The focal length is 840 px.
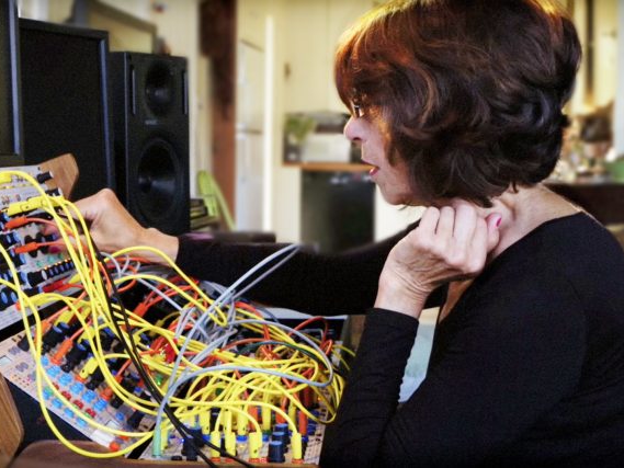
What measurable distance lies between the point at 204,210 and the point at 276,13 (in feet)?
18.1

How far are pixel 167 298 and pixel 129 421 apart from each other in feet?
0.68

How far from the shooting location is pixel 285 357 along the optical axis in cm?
102

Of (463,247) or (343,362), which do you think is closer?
(463,247)

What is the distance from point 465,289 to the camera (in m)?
0.98

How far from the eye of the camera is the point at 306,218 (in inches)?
270

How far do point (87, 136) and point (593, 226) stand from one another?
2.63 ft

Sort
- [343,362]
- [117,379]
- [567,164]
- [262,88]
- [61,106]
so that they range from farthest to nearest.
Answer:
[262,88], [567,164], [61,106], [343,362], [117,379]

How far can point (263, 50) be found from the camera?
21.9ft

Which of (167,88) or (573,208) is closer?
(573,208)

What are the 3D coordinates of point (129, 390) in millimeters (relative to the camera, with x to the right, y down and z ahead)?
(-195, 168, 894)

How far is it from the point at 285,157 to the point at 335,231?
75cm

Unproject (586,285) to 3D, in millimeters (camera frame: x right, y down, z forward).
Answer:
(280, 53, 856)

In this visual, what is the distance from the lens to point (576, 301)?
845 mm

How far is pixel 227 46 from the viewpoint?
18.2 feet

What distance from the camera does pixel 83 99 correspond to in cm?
134

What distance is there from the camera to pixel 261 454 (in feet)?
2.56

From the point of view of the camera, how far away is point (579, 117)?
6897 mm

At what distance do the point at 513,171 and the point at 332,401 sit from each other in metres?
0.33

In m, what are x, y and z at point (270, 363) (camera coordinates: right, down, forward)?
(-0.05, 0.14, 0.92)

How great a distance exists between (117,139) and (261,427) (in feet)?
2.33

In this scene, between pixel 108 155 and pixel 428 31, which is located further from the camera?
pixel 108 155

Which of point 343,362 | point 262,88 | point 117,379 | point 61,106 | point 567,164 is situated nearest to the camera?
point 117,379
